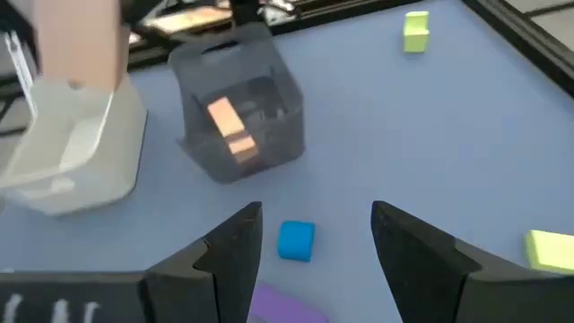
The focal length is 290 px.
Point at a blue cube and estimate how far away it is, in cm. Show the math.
Pixel: (296, 241)
Opposite edges: (293, 259), (298, 221)
Apparent span = √((298 - 293)² + (259 - 221)²) = 38 px
Physical span ≈ 3.6 cm
Depth = focal length × physical span / apparent span = 290 × 3.6 / 38 = 27.5 cm
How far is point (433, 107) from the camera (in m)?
0.360
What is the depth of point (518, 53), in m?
0.388
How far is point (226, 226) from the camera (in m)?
0.081
